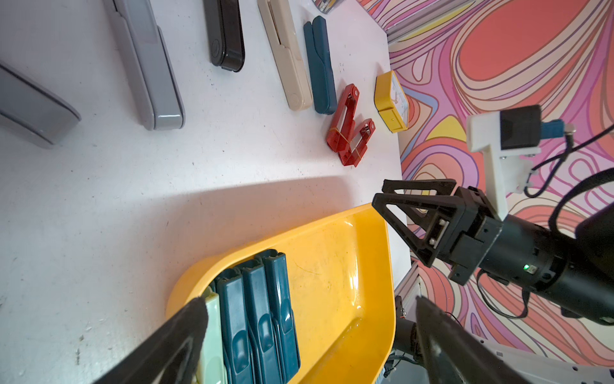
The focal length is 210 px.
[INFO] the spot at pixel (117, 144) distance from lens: 6.7 inches
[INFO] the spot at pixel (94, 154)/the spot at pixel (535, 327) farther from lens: the spot at pixel (535, 327)
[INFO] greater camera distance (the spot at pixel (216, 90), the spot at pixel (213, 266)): the spot at pixel (216, 90)
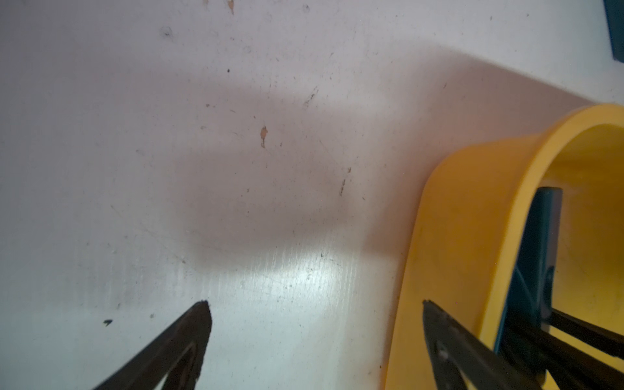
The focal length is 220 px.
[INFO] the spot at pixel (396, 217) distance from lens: 5.9 inches
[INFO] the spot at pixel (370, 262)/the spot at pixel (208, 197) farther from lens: the spot at pixel (370, 262)
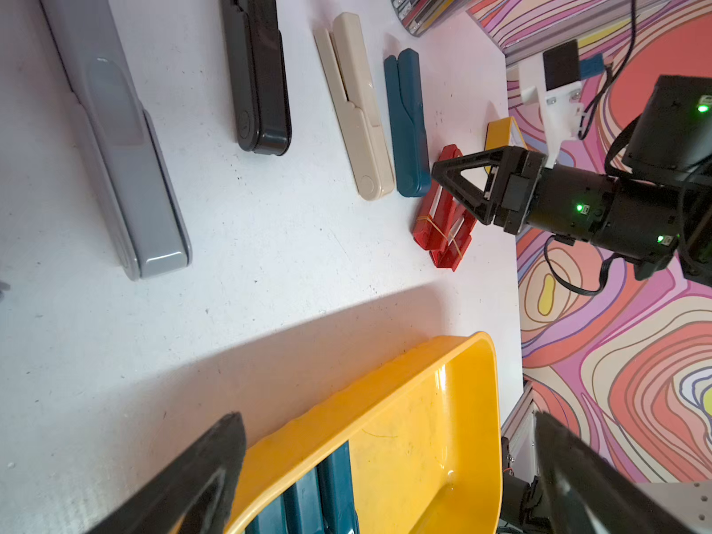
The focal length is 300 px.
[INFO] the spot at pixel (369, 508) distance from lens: 11.6 inches
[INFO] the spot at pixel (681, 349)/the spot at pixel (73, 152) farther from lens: the spot at pixel (681, 349)
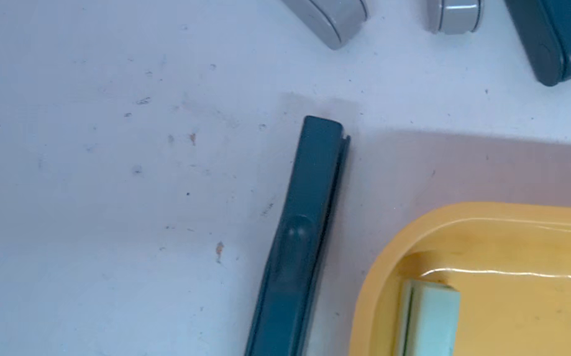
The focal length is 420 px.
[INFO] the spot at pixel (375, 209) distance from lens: 9.0 inches
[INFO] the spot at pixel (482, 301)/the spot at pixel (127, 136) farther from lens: the spot at pixel (127, 136)
